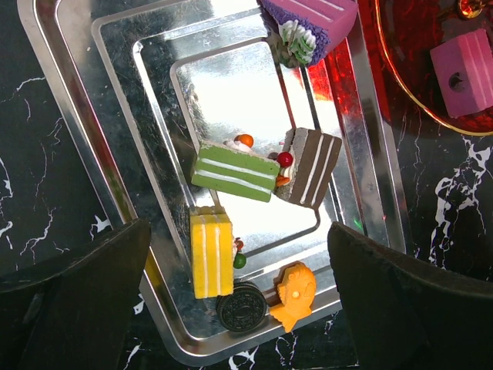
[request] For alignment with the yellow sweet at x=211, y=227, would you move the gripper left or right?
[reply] Left, that's it.
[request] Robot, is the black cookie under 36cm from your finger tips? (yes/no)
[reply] yes
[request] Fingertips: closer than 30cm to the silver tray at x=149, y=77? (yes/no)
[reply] yes
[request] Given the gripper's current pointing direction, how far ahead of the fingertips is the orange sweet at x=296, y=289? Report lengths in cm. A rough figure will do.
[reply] About 3cm.
